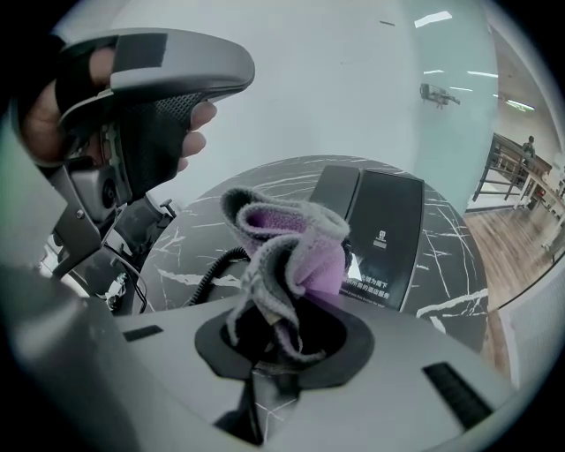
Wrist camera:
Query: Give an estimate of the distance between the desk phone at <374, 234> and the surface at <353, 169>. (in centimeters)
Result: roughly 8.4 cm
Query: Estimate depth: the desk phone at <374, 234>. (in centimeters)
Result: roughly 10.8 cm
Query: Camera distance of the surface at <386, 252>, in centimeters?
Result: roughly 9.7 cm
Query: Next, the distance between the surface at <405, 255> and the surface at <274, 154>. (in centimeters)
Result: roughly 77.1 cm
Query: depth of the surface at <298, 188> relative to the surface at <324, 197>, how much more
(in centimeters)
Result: roughly 19.9 cm
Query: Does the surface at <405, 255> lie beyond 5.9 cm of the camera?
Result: yes
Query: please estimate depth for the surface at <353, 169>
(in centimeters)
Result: roughly 14.4 cm
